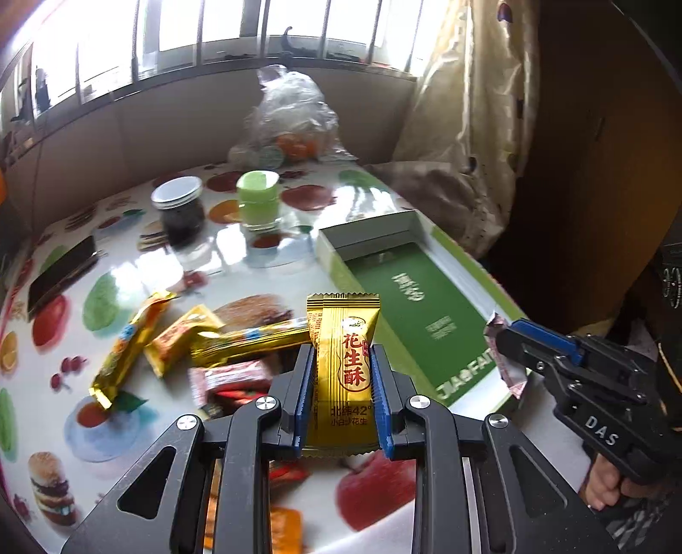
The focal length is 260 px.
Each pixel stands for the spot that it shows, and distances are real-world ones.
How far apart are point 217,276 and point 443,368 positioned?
249 mm

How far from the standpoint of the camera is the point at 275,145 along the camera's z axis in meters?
0.43

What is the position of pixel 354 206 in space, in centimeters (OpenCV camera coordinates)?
(2.4, -12.0, 38.2)

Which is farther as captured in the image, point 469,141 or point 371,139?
point 371,139

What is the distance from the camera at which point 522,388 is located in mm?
133

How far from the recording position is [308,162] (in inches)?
18.81

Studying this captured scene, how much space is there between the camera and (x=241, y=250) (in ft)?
0.96

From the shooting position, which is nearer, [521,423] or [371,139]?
[521,423]

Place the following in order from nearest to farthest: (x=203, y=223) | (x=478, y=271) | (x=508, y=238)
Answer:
(x=478, y=271) < (x=203, y=223) < (x=508, y=238)

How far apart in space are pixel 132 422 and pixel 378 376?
0.693 ft

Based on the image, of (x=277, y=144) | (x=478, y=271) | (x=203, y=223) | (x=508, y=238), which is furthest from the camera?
(x=508, y=238)

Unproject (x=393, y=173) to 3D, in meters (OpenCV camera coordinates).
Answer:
(0.143, -0.296, 0.634)

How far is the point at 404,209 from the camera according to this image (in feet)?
1.29

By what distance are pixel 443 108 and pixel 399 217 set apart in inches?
20.53

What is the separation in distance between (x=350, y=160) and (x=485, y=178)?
0.34 meters

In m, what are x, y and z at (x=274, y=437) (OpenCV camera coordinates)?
(-0.019, 0.045, 0.068)

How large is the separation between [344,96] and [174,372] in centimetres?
66.0

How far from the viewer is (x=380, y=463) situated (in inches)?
6.45

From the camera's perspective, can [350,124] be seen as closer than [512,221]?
Yes

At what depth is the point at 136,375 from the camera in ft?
0.57

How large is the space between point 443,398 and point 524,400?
98 millimetres

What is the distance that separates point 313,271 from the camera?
0.934ft

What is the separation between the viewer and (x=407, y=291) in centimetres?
27.7
